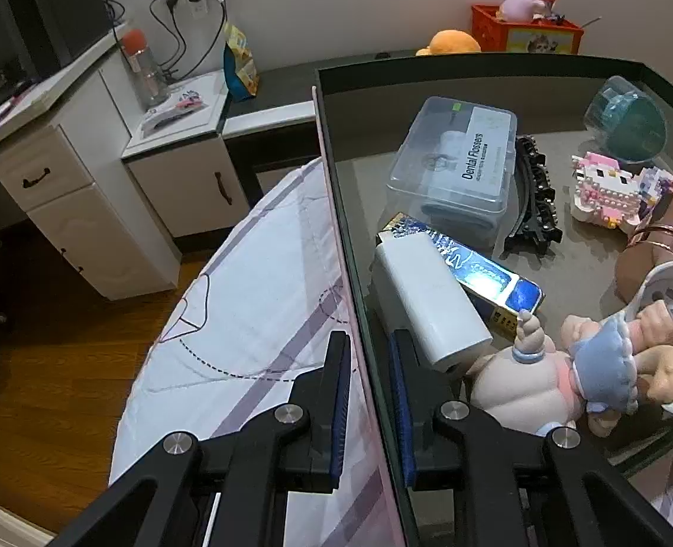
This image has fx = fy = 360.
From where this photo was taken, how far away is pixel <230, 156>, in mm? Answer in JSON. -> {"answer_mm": 901}
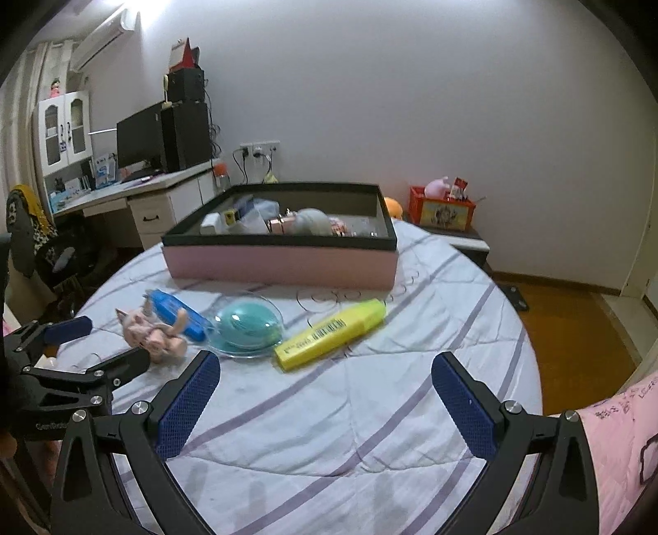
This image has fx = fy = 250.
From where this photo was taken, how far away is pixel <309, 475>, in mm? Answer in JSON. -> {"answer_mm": 117}
